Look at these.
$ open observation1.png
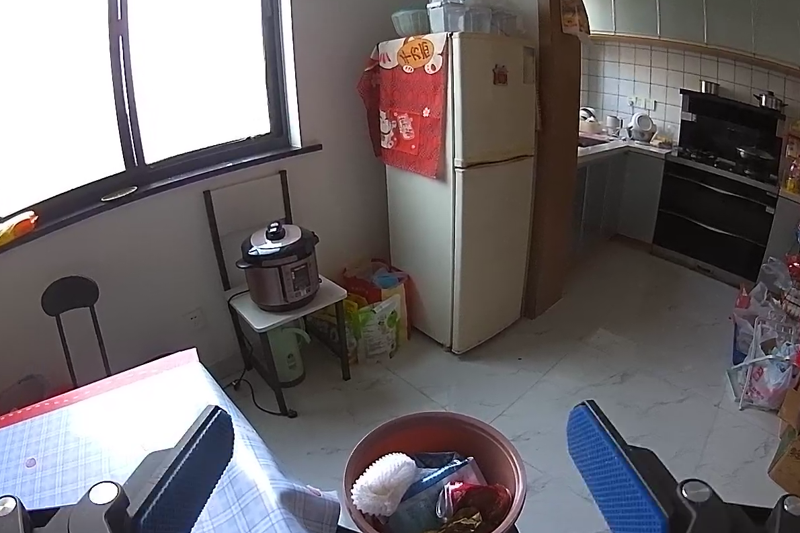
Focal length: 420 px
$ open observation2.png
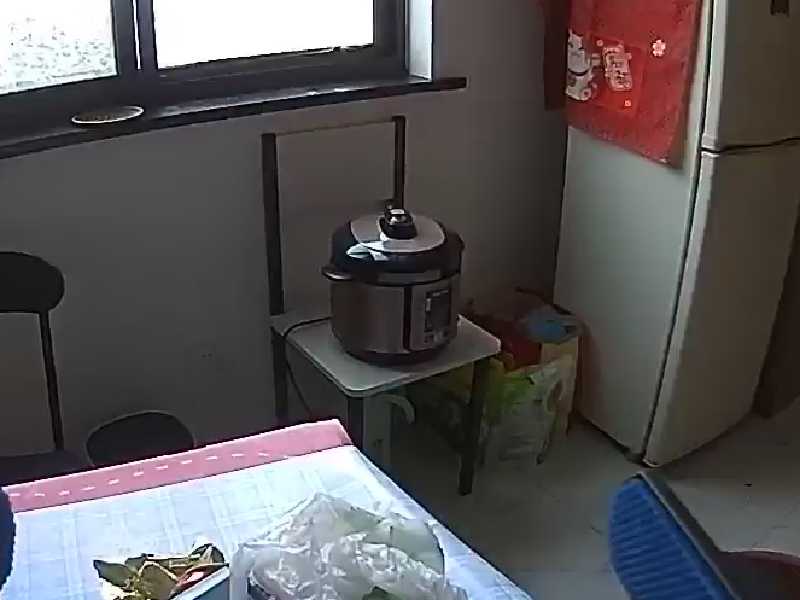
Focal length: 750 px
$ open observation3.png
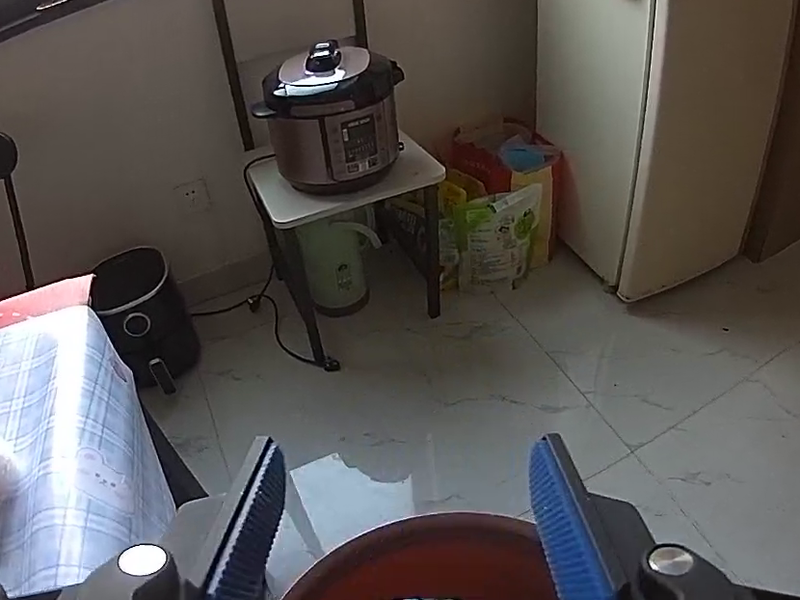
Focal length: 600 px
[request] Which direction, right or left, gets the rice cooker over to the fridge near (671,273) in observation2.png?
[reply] Right
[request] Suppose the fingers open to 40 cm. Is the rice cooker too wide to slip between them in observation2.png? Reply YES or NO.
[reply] NO
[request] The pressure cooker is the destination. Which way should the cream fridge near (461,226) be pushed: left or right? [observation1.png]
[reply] Left
